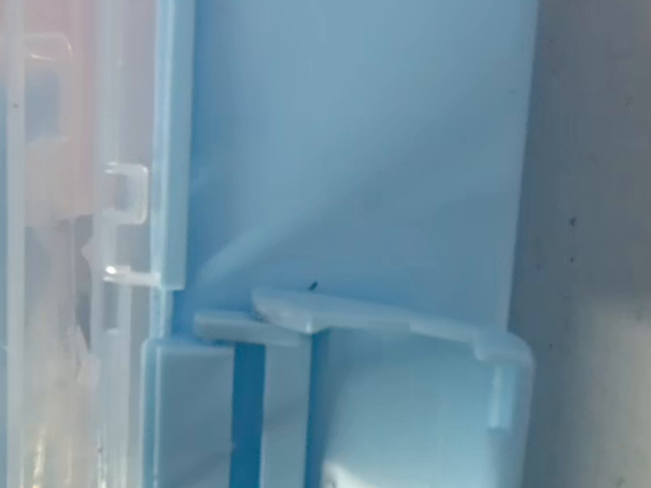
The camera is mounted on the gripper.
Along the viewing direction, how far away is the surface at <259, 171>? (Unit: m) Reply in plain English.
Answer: 0.088 m, roughly.
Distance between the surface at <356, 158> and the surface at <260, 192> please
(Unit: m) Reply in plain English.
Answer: ~0.015 m
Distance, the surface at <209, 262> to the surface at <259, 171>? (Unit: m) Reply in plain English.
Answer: ~0.015 m
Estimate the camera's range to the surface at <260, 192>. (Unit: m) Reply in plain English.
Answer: The surface at <260, 192> sits about 0.089 m away.
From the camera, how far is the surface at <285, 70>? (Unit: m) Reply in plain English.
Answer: The surface at <285, 70> sits about 0.087 m away.
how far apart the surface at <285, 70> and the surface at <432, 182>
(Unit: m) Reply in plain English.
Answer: Roughly 0.027 m in a straight line.
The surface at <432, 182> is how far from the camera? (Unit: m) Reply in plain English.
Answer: It's about 0.091 m away.
